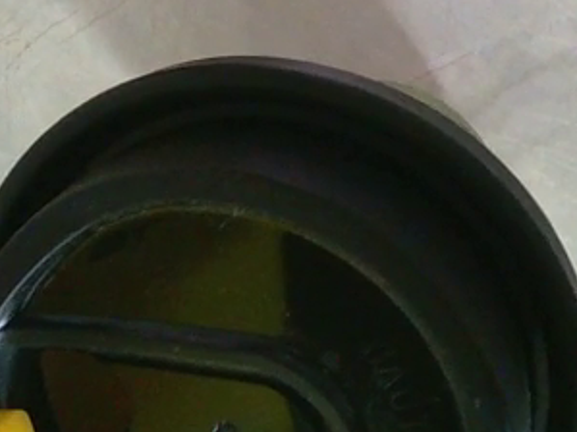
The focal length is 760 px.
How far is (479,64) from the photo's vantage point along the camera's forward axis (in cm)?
19.3

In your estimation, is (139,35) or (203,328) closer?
(203,328)

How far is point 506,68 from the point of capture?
19.2 cm

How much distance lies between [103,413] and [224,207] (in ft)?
0.12

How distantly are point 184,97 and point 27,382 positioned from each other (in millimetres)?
41

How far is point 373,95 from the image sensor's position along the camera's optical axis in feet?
0.28

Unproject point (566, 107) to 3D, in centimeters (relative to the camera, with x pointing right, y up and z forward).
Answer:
(7.2, 2.8, 19.1)

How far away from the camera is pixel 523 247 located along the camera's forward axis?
0.09m

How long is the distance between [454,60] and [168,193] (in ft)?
0.43

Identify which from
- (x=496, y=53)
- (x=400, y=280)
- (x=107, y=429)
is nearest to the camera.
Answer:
(x=400, y=280)

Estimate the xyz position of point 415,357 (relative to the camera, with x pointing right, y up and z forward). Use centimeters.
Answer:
(1.4, -1.5, 8.2)

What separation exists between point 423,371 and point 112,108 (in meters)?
0.05

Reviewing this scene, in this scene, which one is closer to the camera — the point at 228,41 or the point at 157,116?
the point at 157,116

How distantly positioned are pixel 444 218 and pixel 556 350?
2.1 centimetres

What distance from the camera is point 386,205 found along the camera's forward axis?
0.08 meters

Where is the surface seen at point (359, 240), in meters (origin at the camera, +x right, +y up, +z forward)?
(0.007, -0.002, 0.077)

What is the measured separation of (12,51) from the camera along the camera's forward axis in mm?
218

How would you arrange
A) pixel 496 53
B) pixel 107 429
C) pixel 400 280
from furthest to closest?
pixel 496 53 > pixel 107 429 > pixel 400 280

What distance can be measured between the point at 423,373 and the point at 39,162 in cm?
5.6

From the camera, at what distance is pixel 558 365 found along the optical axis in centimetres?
8.9

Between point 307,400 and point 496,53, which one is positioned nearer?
point 307,400

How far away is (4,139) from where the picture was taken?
226 millimetres

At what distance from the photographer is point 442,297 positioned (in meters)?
0.08
